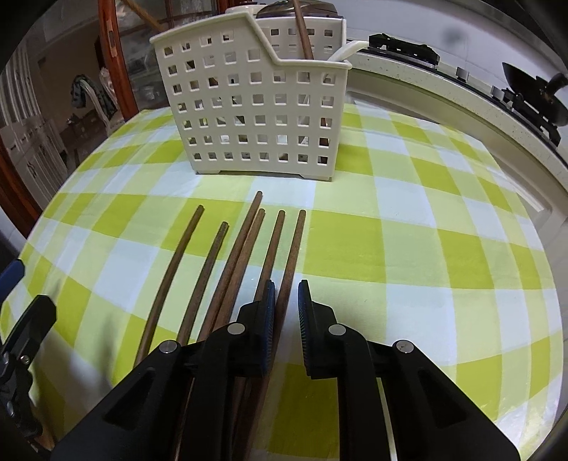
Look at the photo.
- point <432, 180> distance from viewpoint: 20.1 cm
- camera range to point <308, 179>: 19.8 cm
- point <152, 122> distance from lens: 34.1 cm
